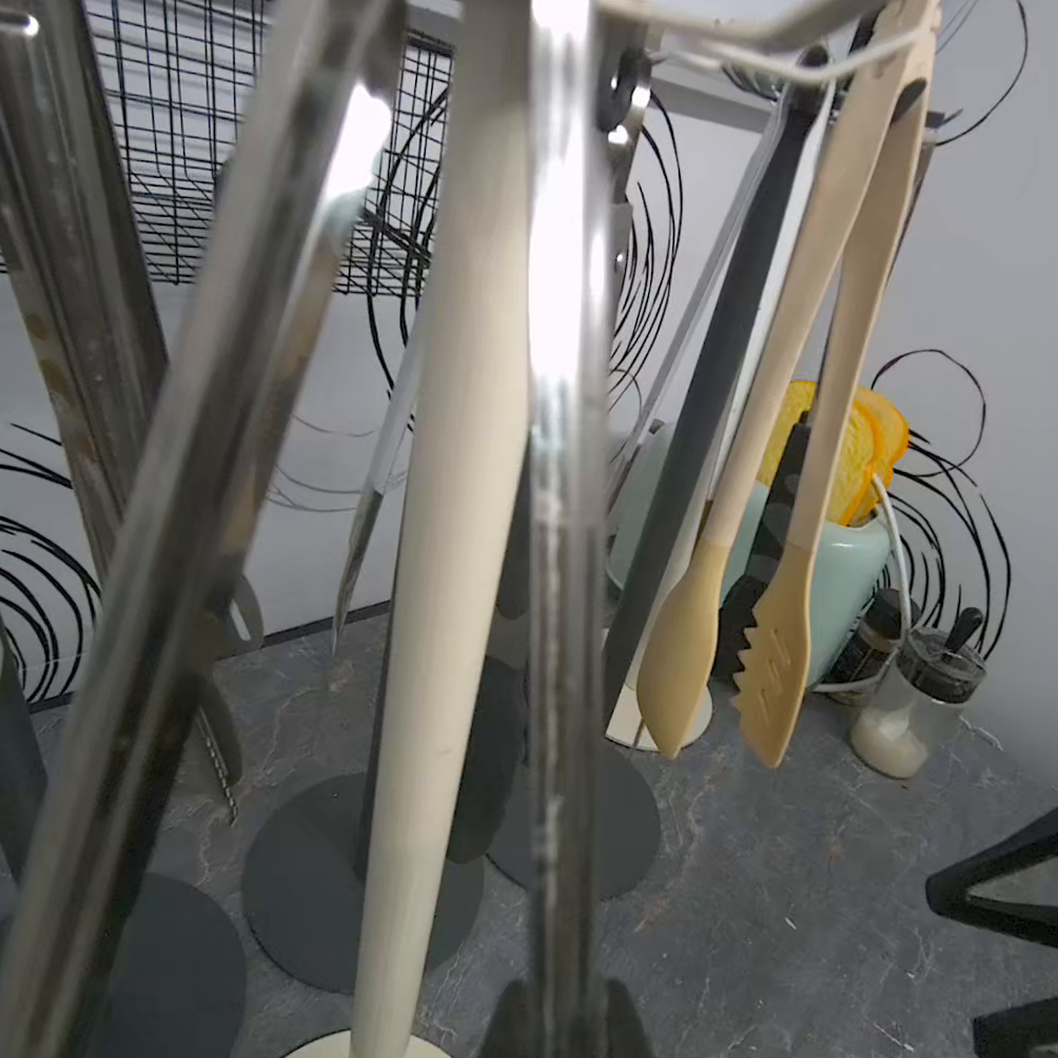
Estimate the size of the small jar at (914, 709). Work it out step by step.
Physical size ≈ 11.8 cm
Opposite edges: (877, 769), (952, 648)
Apparent size = √((952 - 877)² + (769 - 648)²) = 142 px
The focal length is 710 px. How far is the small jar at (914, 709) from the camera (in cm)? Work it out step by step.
Distance = focal length · physical size / apparent size = 710 · 11.8 / 142 = 59.0 cm
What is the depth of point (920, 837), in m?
0.56
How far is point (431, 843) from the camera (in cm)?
16.4
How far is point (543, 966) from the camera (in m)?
0.07
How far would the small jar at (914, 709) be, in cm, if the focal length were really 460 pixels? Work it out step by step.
Distance = focal length · physical size / apparent size = 460 · 11.8 / 142 = 38.2 cm
